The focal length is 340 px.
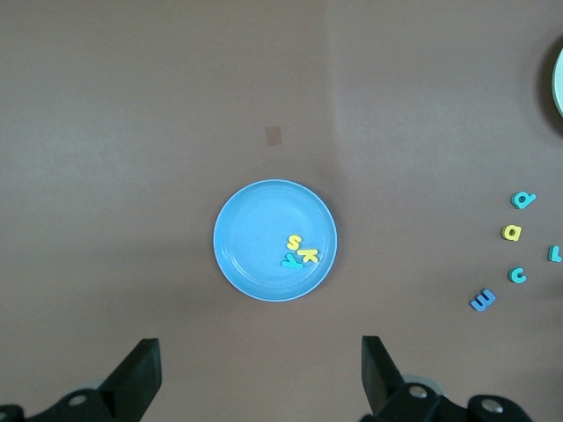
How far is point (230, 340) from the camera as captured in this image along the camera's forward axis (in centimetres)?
58.3

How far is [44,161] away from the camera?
0.57 metres

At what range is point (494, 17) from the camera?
1.720 feet

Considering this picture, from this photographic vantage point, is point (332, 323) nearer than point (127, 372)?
No

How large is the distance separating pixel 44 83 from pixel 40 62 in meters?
0.03

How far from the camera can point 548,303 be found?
1.841ft

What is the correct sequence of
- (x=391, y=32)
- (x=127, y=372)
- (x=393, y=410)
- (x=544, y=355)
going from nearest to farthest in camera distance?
(x=393, y=410) < (x=127, y=372) < (x=391, y=32) < (x=544, y=355)

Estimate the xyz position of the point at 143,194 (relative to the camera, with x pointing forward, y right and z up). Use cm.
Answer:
(56.6, -23.4, 3.3)

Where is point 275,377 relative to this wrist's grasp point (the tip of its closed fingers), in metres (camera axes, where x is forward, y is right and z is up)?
(0.422, -0.004, -0.219)

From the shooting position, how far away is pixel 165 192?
56.5cm

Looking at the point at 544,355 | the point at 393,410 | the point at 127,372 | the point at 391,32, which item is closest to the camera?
the point at 393,410

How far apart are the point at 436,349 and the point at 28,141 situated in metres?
0.77

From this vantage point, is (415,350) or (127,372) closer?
(127,372)

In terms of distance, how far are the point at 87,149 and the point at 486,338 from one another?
2.423ft

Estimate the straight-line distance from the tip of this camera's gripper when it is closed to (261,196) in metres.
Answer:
0.40

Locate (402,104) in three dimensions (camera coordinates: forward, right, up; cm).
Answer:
(54.0, 18.8, 17.6)

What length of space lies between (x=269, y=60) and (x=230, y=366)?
0.52 m

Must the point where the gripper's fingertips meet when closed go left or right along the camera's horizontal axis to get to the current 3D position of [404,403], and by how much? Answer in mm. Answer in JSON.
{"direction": "right", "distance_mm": 46}

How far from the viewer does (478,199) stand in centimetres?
55.0

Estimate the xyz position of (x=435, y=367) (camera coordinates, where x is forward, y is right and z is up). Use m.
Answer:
(0.577, 0.257, -0.260)

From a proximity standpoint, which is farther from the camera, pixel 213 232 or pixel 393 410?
pixel 213 232

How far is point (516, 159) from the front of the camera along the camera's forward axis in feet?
1.78

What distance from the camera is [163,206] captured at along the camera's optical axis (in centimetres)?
56.7

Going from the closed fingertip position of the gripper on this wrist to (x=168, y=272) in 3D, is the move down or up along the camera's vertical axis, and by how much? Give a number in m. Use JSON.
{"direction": "down", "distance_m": 0.036}

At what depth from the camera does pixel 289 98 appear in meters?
0.55

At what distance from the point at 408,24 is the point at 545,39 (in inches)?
8.34

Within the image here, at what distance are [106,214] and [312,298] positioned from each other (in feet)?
1.23
